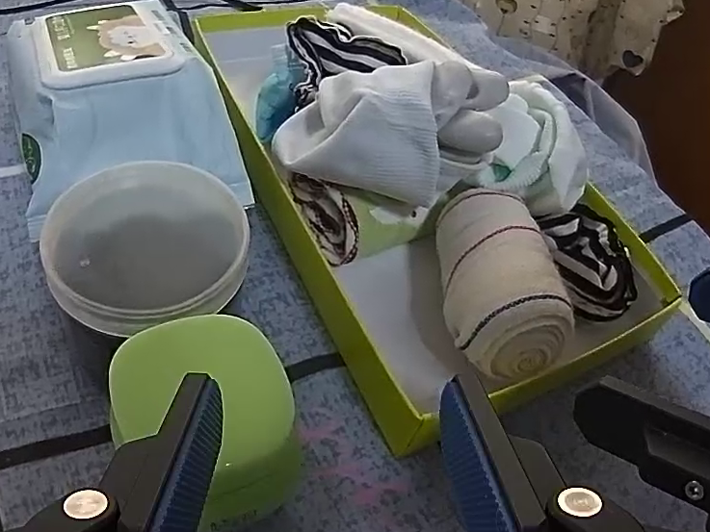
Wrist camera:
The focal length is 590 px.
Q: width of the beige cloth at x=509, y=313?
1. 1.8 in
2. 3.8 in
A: 1
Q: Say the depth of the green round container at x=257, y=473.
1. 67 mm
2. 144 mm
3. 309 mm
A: 2
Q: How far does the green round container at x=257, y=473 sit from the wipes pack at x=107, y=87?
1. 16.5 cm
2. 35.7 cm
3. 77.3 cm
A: 1
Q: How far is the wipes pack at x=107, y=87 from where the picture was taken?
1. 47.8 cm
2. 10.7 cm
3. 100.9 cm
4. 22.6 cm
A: 4
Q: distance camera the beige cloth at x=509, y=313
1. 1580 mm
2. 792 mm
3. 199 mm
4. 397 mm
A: 3
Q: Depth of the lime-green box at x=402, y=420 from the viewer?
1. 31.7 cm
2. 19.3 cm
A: 2
